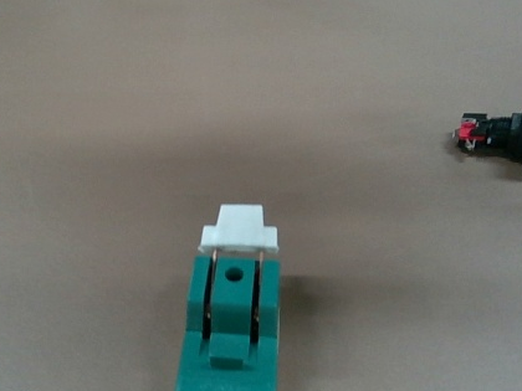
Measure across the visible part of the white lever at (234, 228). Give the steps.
Real size: about 3.7 cm
Opposite edges: (203, 228), (276, 228)
Size in pixels = 276 - 203 = 73 px
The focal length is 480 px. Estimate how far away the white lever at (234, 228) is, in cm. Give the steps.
Distance from the camera = focal length * real size / size in pixels = 480 * 3.7 / 73 = 24.3 cm
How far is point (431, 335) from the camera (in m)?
0.248
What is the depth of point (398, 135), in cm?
36.4
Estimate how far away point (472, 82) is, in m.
0.405
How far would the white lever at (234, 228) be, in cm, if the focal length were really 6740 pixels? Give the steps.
Distance from the camera = focal length * real size / size in pixels = 6740 * 3.7 / 73 = 341.6 cm
